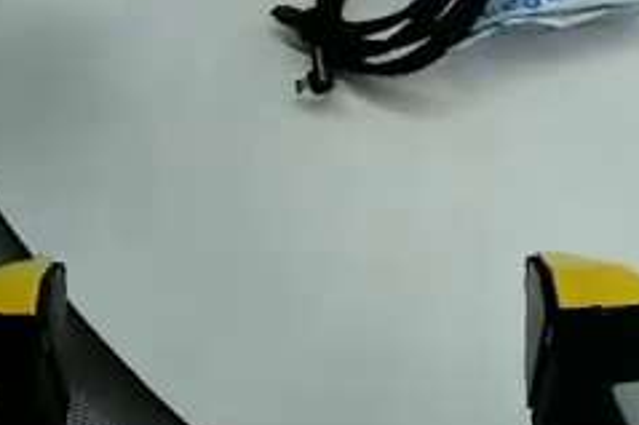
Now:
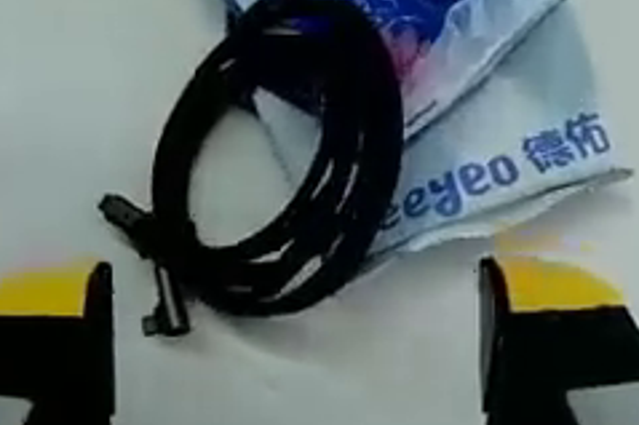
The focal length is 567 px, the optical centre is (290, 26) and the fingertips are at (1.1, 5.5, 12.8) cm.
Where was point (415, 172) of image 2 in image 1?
out of view
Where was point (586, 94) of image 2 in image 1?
out of view
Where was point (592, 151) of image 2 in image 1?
out of view
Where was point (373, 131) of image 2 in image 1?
out of view
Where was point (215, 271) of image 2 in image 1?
[360, 41]
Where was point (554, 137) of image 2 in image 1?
out of view
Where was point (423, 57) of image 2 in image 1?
out of view
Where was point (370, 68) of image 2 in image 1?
out of view
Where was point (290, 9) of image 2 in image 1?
out of view
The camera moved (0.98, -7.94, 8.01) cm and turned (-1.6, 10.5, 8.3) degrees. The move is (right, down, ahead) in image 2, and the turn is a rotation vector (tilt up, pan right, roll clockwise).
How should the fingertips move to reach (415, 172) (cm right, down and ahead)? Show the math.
Match in image 1: out of view, so can't triangulate
Estimated depth ≈ 17.1 cm
Right of the camera ≈ 3.9 cm
Down from the camera ≈ 4.6 cm
From the fingertips = (right, down, depth) − fingertips = (3.9, 4.6, 17.1) − (1.1, 5.5, 12.8) = (2.8, -0.9, 4.3) cm
Between the fingers? no
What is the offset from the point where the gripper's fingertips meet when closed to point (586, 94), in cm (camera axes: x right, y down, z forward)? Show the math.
Match in image 1: out of view, so can't triangulate
Estimated depth ≈ 16.8 cm
Right of the camera ≈ 9.8 cm
Down from the camera ≈ 2.3 cm
From the fingertips = (right, down, depth) − fingertips = (9.8, 2.3, 16.8) − (1.1, 5.5, 12.8) = (8.7, -3.2, 4.0) cm
Between the fingers? no
